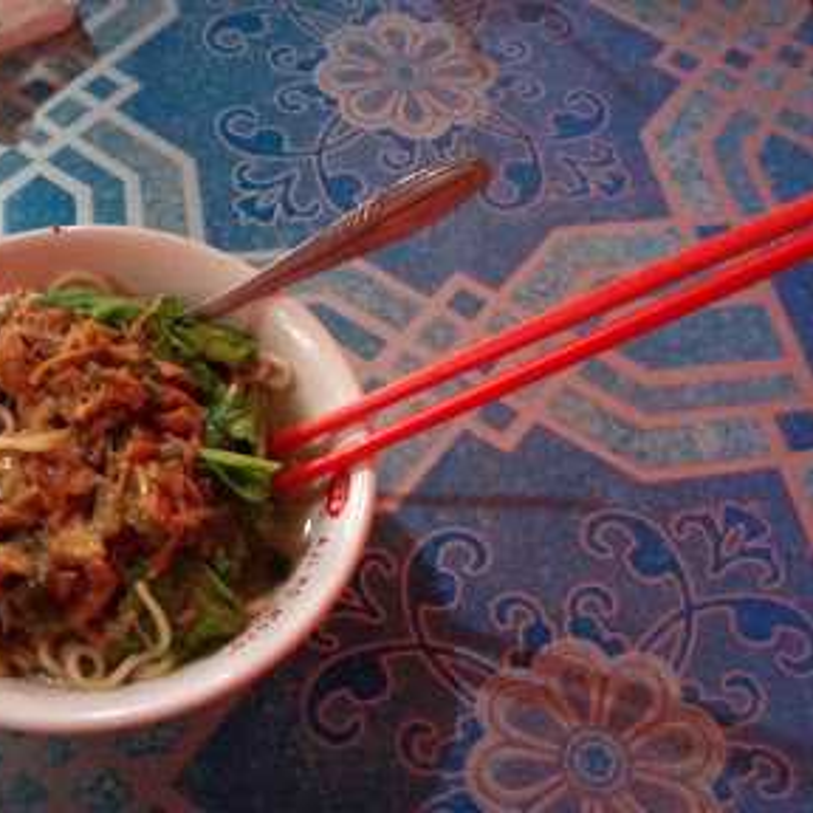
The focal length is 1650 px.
I want to know how far the bowl rim at [21, 712] is from the camera.
=> The camera is 43.2 cm from the bowl rim at [21, 712].
Determine the distance from the red chopstick at [659, 278] to the white ceramic bowl at [40, 701].
=> My estimate is 20.0 cm.
So how far away from us is the food in bowl at [69, 484] in this picture?
=> 47.2 cm, roughly.
How far does the bowl rim at [21, 712] sit from the food in bowl at [69, 484]?
=> Somewhere around 7.1 cm.
Find the real distance, not the image one, between pixel [117, 597] and the metal spoon at [362, 230].
=> ~12.8 cm
Please tell me the depth of pixel [4, 461] as seen from the camera.
=> 47.6 cm or so.
Which of these two is further from the camera: pixel [300, 201], the metal spoon at [362, 230]?
=> Pixel [300, 201] sits farther back.
Work out how far the white ceramic bowl at [40, 701] is from the camera's viewpoint.
=> Roughly 43.8 cm.
